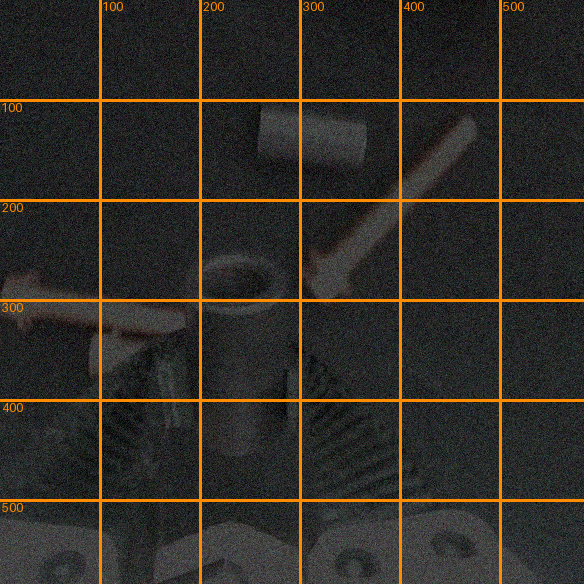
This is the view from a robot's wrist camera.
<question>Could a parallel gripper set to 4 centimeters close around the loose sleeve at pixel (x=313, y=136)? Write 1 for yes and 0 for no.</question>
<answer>1</answer>
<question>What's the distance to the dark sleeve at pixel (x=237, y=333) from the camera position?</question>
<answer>10.5 centimeters.</answer>
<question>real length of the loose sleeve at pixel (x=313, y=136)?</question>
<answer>3.6 centimeters.</answer>
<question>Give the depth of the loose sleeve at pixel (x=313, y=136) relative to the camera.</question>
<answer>20.0 centimeters.</answer>
